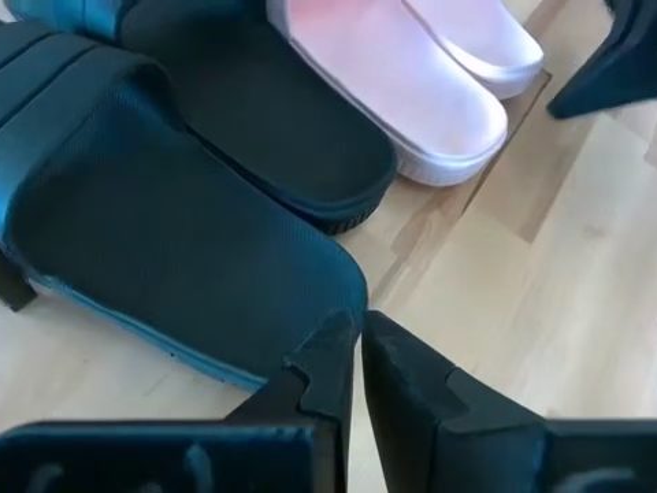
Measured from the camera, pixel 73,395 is 18.3 cm away.
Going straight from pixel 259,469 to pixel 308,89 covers 24.0 cm.
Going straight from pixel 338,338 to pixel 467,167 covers 20.3 cm.
